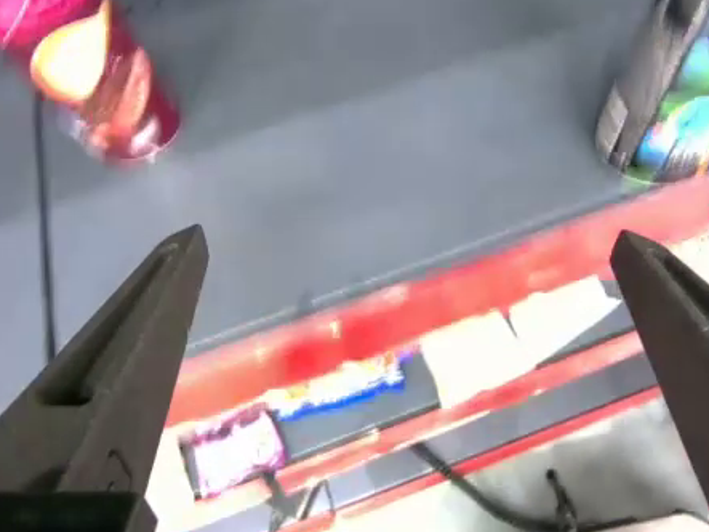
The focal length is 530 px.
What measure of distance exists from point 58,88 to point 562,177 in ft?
0.957

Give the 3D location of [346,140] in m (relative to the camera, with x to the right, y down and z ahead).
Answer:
(-0.005, -0.082, 0.343)

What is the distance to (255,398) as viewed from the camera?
0.308m

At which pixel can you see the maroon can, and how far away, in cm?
(87, 69), 28.8 cm

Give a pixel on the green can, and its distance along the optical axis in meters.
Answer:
(695, 84), 0.234 meters

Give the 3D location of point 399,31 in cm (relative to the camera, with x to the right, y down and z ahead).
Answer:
(3.3, -17.1, 38.2)

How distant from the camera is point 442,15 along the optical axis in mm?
382

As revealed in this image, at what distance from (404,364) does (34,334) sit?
0.450 m

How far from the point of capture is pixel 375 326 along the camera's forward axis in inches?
11.58

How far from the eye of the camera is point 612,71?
0.333m

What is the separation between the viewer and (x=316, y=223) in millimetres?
317

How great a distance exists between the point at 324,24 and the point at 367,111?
96mm

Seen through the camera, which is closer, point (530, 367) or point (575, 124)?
point (575, 124)

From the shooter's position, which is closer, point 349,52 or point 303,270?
point 303,270

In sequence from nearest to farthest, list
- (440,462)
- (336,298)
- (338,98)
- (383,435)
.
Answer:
(336,298), (338,98), (383,435), (440,462)

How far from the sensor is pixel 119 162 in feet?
1.188

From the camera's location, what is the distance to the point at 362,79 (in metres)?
0.365

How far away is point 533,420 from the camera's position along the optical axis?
98.7 cm

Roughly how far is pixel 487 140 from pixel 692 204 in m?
0.124
